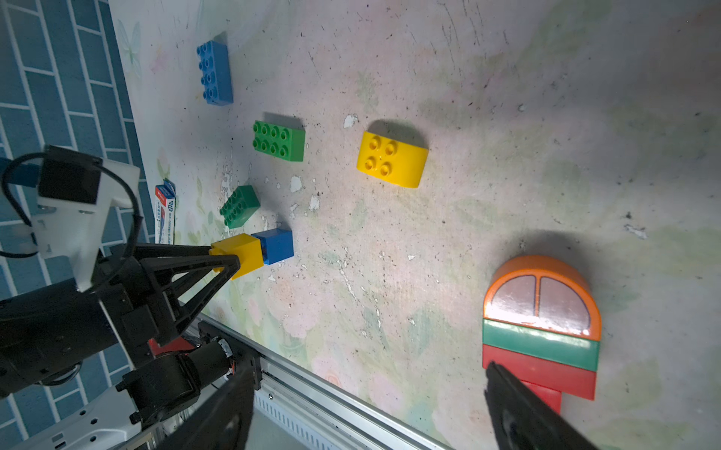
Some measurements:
gripper translation to the blue brick at [214, 66] (metres; use signs: + is right and up and forward)	[-0.194, +0.120, +0.313]
the green brick at [279, 141] left or right of hand	left
axial distance tip to the yellow brick at [391, 160] (metres)	0.152
remaining TCP advance to the green brick at [279, 141] (metres)	0.231
wrist-cam gripper alignment to the yellow brick at [391, 160] (metres; use signs: + is right and up)	[+0.022, +0.044]
